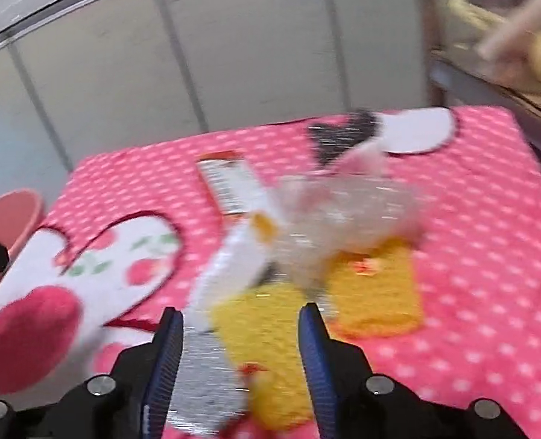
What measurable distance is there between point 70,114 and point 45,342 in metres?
0.783

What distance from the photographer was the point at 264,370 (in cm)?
17.1

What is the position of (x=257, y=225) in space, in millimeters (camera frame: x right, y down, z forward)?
(-8, 4, 227)

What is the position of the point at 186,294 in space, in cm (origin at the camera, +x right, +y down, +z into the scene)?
(-5.8, 5.3, 25.3)

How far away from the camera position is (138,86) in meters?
0.838

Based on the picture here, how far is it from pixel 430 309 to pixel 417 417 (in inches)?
6.01

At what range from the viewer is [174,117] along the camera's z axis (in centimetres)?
91.2

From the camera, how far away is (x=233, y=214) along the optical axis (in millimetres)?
266

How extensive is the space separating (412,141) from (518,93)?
14.5 cm

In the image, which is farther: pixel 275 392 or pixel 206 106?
pixel 206 106

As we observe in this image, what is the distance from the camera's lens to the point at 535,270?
20.0cm

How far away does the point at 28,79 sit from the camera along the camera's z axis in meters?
0.744

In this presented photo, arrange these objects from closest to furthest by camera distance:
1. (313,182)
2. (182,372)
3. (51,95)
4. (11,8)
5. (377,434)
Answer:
(377,434), (182,372), (313,182), (11,8), (51,95)

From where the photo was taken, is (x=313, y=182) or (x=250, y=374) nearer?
(x=250, y=374)

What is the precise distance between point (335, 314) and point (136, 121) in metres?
0.849

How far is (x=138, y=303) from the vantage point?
0.253 metres

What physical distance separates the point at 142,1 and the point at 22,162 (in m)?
0.559

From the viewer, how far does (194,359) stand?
199 mm

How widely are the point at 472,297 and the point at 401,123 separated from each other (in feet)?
0.675

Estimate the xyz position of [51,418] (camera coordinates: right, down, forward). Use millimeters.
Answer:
(-45, 42, 59)

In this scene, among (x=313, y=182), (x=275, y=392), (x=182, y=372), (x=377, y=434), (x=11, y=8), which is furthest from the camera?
(x=11, y=8)

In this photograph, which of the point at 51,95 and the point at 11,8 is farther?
the point at 51,95

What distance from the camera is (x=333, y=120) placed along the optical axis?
1.220 feet
